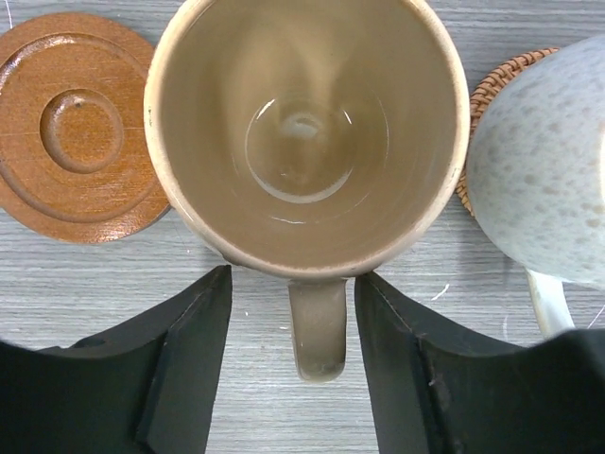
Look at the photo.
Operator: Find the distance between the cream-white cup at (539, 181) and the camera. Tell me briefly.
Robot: About 12.0 cm.
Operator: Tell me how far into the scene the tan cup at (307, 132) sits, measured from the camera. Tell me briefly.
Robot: Roughly 16.8 cm from the viewpoint.
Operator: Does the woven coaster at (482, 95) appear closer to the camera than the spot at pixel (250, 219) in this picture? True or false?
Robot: false
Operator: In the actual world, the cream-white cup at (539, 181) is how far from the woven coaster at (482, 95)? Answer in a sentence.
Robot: The distance is about 8.4 cm.
